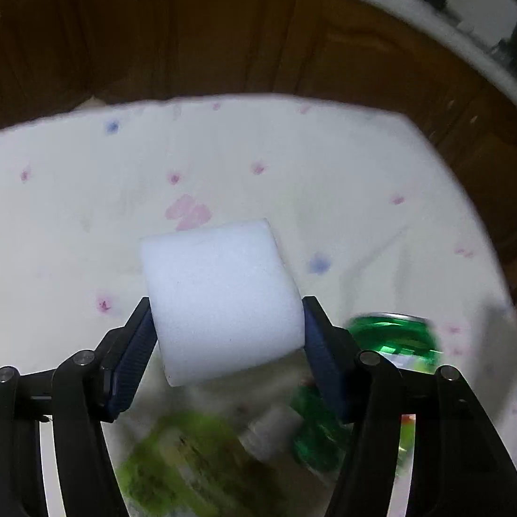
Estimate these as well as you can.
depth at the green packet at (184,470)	107 mm
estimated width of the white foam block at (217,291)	58 mm
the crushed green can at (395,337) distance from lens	115 mm
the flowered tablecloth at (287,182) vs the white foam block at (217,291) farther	the flowered tablecloth
